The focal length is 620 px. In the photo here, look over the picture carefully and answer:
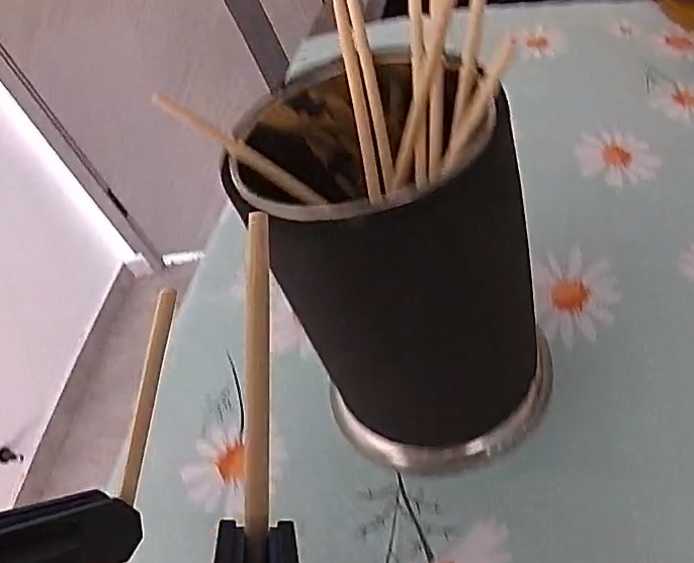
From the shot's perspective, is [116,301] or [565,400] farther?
[116,301]

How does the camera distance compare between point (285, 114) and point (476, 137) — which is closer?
point (476, 137)

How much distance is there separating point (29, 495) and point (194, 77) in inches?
46.17

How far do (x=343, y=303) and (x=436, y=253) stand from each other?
0.040 metres

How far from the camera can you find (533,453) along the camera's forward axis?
28.5 cm

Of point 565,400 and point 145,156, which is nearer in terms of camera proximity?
point 565,400

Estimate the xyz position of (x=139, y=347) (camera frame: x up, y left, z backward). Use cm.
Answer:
(-18.3, 60.1, -173.0)

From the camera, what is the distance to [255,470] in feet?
0.414

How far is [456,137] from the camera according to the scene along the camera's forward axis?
223 mm

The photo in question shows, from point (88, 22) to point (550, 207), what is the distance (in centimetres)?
123.9

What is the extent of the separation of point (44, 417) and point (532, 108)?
1541mm

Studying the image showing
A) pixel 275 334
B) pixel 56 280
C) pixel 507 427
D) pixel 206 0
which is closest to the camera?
pixel 507 427

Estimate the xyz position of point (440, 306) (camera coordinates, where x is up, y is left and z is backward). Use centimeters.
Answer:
(-0.8, -3.3, -22.0)

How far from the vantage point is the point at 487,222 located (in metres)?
0.207

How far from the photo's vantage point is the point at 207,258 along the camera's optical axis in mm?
456

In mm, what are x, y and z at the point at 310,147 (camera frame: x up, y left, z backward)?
(57, 14, -260)

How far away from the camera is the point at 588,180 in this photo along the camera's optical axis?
39.8 cm

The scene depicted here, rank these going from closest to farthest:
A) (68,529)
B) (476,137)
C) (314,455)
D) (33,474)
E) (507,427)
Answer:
(68,529)
(476,137)
(507,427)
(314,455)
(33,474)

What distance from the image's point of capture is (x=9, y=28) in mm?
1264

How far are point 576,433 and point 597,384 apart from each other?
0.030 m

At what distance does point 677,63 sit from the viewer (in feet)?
1.522

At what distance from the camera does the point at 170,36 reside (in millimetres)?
1267

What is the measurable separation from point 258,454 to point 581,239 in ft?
0.974
